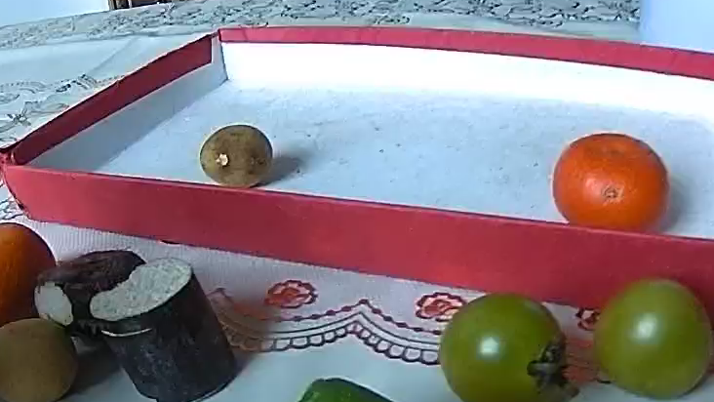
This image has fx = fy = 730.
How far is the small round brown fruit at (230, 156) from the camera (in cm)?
32.0
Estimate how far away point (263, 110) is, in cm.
40.0
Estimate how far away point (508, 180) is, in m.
0.30
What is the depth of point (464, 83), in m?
0.39
